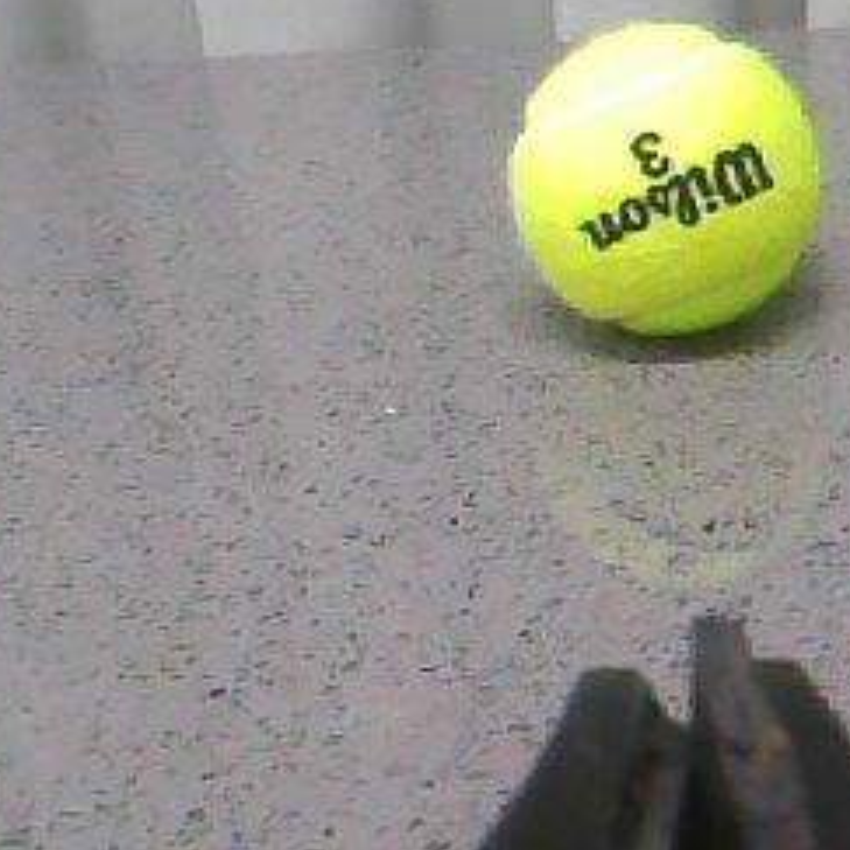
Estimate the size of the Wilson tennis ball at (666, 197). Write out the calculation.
Physical size ~ 6.9 cm
Endpoints: (666, 22), (666, 334)
Apparent size = 334 - 22 = 312 px
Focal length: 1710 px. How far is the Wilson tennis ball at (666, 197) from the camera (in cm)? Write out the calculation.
Depth = focal length * physical size / apparent size = 1710 * 6.9 / 312 = 37.8 cm
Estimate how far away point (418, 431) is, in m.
0.36
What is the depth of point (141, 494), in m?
0.35
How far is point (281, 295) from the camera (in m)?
0.45
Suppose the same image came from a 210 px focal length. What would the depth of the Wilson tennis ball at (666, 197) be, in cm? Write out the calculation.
Depth = focal length * physical size / apparent size = 210 * 6.9 / 312 = 4.6 cm
